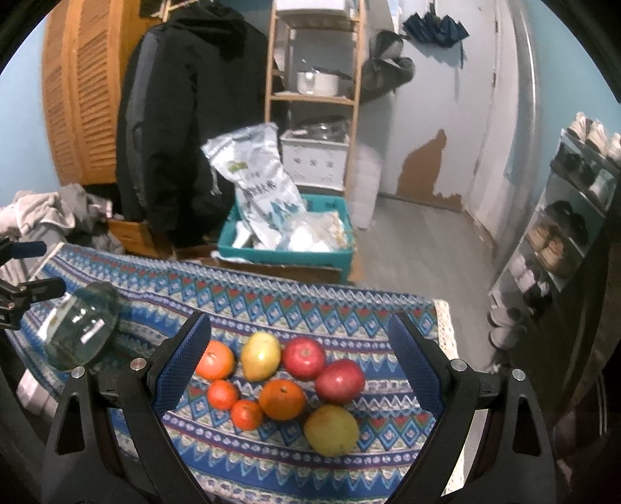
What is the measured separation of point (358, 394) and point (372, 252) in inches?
36.87

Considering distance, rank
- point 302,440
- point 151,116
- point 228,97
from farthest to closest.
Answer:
point 228,97
point 151,116
point 302,440

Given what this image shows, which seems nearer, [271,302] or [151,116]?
[271,302]

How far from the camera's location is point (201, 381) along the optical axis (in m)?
0.321

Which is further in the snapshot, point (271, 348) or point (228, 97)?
point (228, 97)

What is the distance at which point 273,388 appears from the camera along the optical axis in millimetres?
286

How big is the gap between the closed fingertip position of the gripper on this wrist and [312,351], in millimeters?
227

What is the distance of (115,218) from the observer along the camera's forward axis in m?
0.929

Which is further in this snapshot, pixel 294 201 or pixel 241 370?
pixel 294 201

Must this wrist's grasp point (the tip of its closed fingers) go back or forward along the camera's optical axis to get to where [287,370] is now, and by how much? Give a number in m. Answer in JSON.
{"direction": "forward", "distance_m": 0.202}

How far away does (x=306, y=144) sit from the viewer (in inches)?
27.93

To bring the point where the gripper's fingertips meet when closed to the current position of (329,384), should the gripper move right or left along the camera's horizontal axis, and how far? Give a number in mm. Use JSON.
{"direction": "right", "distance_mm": 38}

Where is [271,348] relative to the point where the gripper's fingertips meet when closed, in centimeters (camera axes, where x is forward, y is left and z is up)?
(19.7, 4.3, -10.6)

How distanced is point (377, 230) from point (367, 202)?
213 mm

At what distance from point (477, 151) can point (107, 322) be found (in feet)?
6.734

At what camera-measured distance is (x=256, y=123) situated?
0.694 meters

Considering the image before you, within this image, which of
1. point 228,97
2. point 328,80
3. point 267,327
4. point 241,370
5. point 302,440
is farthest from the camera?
point 328,80

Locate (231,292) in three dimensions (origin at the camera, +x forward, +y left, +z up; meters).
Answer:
(0.453, 0.135, -0.082)

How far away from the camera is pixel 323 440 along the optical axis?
22.0 centimetres

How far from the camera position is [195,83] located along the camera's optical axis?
0.511 m

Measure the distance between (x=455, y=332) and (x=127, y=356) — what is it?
1.062 m

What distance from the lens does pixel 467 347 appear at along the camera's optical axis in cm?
72.7

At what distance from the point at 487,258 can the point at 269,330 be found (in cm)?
140.2

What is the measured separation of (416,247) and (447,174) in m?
0.697

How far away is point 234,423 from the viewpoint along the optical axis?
256mm

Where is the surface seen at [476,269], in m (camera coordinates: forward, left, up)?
(1.066, -0.977, -0.105)

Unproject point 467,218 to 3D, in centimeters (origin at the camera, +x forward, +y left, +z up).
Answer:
(145.6, -124.1, 24.0)
